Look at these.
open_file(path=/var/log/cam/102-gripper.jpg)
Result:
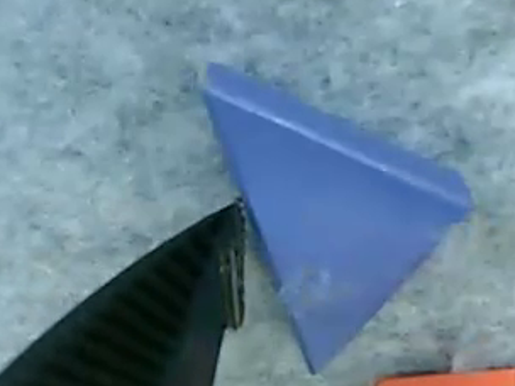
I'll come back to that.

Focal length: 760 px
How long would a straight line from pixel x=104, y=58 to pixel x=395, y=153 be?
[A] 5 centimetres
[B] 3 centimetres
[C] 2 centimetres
[A]
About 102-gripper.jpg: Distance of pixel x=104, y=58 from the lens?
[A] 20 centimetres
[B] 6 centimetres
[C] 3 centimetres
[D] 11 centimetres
[D]
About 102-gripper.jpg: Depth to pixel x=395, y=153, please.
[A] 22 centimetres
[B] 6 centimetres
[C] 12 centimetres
[C]
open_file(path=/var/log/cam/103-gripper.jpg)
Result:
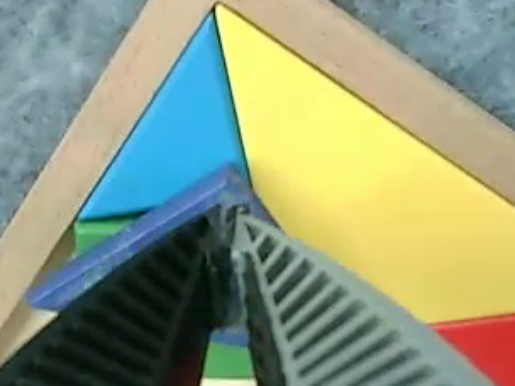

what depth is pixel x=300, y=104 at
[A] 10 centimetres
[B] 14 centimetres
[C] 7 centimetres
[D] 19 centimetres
[B]
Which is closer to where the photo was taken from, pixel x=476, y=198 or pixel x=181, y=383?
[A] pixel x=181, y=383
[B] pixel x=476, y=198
[A]
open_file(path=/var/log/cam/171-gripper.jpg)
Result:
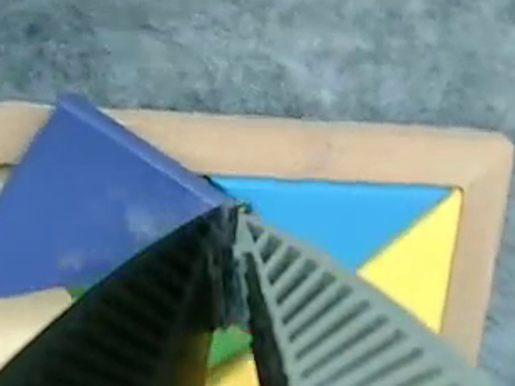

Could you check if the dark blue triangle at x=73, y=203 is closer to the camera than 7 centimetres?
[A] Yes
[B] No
[B]
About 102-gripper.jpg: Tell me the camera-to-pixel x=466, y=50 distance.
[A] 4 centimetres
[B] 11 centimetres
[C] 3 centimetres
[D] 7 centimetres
[B]
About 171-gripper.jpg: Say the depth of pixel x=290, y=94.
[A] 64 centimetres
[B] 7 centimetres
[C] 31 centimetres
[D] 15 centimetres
[D]
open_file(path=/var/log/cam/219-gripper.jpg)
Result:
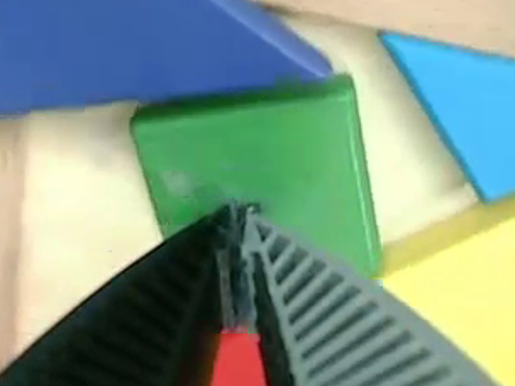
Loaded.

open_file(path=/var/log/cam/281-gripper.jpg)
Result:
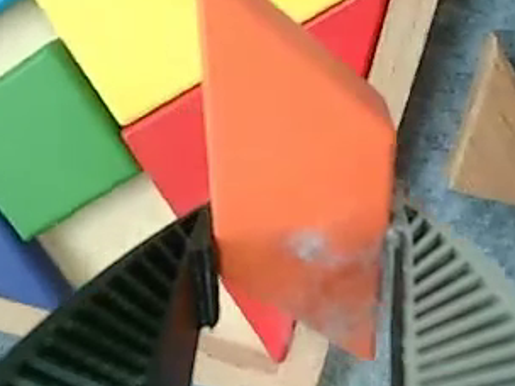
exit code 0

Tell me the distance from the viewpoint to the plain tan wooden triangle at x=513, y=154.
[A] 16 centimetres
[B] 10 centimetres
[A]
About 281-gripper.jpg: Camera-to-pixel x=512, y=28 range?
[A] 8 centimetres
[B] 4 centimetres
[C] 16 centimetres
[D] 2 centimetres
[C]
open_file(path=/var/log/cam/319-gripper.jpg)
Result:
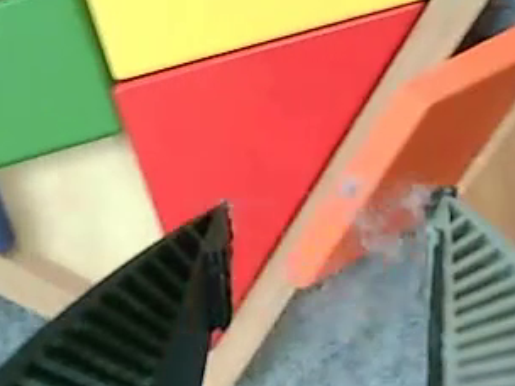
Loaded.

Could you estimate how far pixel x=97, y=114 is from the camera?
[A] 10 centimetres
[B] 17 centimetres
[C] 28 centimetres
[B]
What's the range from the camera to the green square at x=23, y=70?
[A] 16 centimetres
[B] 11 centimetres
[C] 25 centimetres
[A]
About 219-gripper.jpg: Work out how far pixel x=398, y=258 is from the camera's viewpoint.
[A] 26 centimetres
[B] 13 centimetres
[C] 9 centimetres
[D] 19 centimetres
[B]
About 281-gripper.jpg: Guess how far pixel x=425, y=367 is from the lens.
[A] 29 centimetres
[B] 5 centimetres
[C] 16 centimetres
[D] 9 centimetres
[D]
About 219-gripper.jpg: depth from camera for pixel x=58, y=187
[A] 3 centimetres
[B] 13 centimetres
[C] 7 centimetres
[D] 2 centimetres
[B]
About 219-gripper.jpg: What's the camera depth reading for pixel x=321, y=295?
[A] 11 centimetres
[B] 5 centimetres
[A]
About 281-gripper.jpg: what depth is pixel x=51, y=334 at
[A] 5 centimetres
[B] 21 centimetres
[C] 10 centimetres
[C]
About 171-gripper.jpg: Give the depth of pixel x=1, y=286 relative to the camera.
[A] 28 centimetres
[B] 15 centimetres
[B]
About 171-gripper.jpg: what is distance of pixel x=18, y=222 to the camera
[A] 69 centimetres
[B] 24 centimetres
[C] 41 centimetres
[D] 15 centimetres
[D]
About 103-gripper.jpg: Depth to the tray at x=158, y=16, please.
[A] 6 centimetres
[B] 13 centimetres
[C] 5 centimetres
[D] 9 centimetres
[B]
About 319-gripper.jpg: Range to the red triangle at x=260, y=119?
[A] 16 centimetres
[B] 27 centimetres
[A]
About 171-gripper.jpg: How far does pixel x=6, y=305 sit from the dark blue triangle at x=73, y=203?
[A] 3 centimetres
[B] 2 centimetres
[A]
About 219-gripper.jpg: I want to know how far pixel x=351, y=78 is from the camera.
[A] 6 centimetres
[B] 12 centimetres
[B]
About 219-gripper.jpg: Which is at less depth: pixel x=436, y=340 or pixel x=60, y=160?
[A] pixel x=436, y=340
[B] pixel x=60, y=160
[A]
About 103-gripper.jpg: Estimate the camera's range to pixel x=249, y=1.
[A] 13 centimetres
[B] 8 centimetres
[A]
